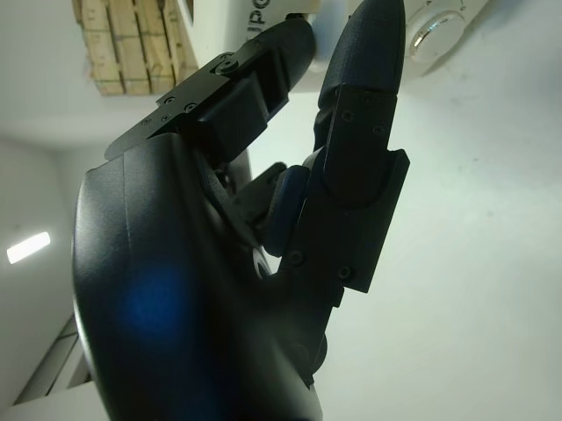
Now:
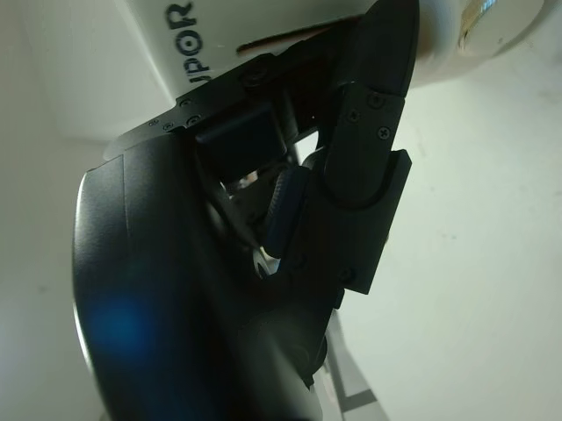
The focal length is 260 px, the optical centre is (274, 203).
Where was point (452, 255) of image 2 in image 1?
[417, 206]
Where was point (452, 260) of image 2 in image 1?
[417, 210]
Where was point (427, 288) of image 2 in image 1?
[396, 239]
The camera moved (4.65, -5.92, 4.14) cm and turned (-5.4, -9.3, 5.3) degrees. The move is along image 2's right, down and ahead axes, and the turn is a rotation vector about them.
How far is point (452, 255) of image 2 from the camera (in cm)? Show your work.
In image 1: (417, 206)
Lens distortion: small
Corrected for the turn = (417, 206) rotated by (5.4, 9.3, -5.3) degrees = (477, 163)
Parallax in y = 163 - 255 = -92 px
Pixels from centre = 163 - 203 = -40 px
Depth = (focal length * move down - pixels from centre * move ahead) / parallax = (260 * (-5.92) - (-40) * 4.14) / (-92) = (-1539.2 - (-165.6)) / (-92) = -1373.6 / (-92) = 14.9 cm
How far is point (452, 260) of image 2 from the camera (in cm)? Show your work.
In image 1: (417, 210)
Lens distortion: small
Corrected for the turn = (417, 210) rotated by (5.4, 9.3, -5.3) degrees = (478, 168)
Parallax in y = 168 - 260 = -92 px
Pixels from centre = 168 - 203 = -35 px
Depth = (focal length * move down - pixels from centre * move ahead) / parallax = (260 * (-5.92) - (-35) * 4.14) / (-92) = (-1539.2 - (-144.9)) / (-92) = -1394.3 / (-92) = 15.2 cm
